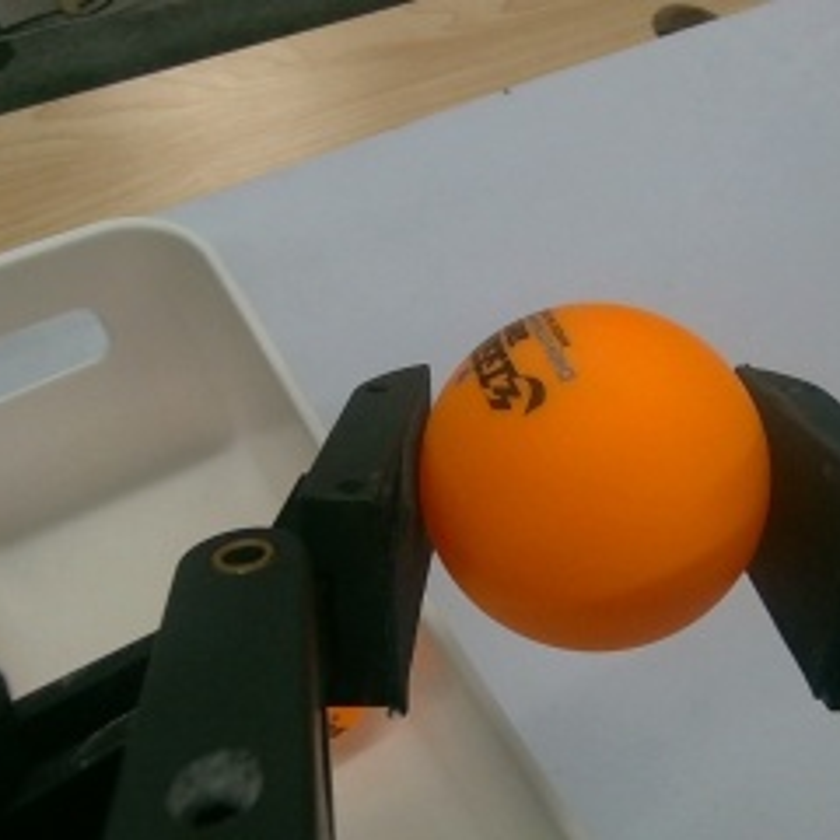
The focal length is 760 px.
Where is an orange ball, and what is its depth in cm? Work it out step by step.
Pixel: (593, 442)
Opposite edges: (421, 477), (768, 477)
Size in the image = 768 - 421 = 347 px
Actual size: about 4.0 cm
Depth = focal length * actual size / size in the image = 760 * 4.0 / 347 = 8.8 cm
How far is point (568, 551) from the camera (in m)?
0.080
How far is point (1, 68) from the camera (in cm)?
125.5
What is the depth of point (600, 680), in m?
0.238
